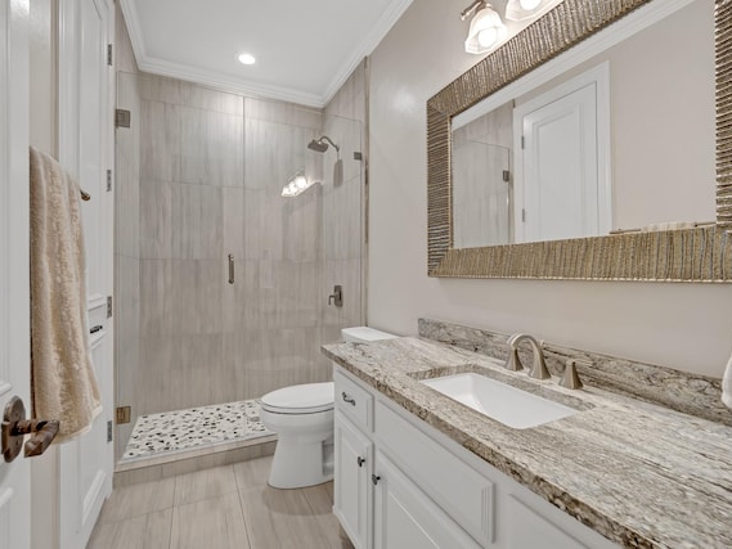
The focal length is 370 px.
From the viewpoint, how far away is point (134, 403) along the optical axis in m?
2.33

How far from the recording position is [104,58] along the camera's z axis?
65.7 inches

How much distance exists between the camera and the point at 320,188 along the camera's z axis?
2.86 metres

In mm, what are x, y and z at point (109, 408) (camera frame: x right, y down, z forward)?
(-1255, 654, 1801)

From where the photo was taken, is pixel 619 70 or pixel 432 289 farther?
pixel 432 289

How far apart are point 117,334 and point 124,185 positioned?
823 mm

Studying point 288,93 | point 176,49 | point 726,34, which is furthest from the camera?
point 288,93

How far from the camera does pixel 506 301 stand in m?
1.41

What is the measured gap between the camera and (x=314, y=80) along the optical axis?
2827mm

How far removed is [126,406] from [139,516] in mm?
623

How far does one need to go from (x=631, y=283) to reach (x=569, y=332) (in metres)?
0.24

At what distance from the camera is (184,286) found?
2.64 metres

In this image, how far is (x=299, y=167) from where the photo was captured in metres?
2.82

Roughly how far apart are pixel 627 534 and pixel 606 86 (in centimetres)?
110

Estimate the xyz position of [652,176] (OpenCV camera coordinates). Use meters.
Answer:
(0.72, -0.25, 0.95)

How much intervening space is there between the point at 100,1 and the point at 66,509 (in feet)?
6.60

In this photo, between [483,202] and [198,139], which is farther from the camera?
[198,139]

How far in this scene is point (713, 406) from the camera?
835 millimetres

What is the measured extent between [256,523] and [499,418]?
124 cm

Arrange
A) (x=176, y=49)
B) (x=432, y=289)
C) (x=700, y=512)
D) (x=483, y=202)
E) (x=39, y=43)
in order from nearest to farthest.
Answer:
(x=700, y=512), (x=39, y=43), (x=483, y=202), (x=432, y=289), (x=176, y=49)

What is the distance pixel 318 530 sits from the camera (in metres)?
1.64

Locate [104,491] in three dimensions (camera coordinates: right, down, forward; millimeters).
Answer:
(-1230, 1021, 1729)
